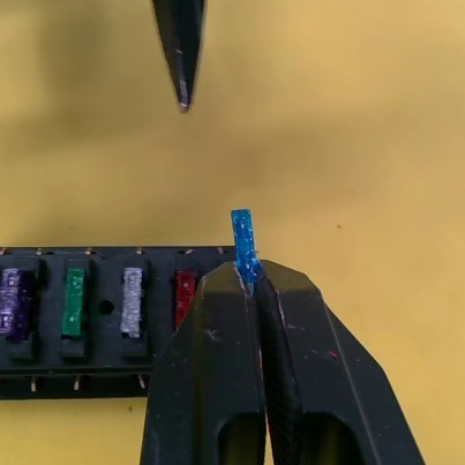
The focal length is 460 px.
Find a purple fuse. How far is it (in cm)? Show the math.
Pixel: (16, 287)
Opposite edges: (11, 339), (18, 269)
Size in pixels = √((18 - 11)² + (339 - 269)²) = 70 px
True size ≈ 1.9 cm
Depth = focal length · true size / size in pixels = 460 · 1.9 / 70 = 12.5 cm
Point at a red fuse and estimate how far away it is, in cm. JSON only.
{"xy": [186, 278], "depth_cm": 13.1}
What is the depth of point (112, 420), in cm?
15.0
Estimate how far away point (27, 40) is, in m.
0.193
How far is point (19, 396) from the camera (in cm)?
13.6
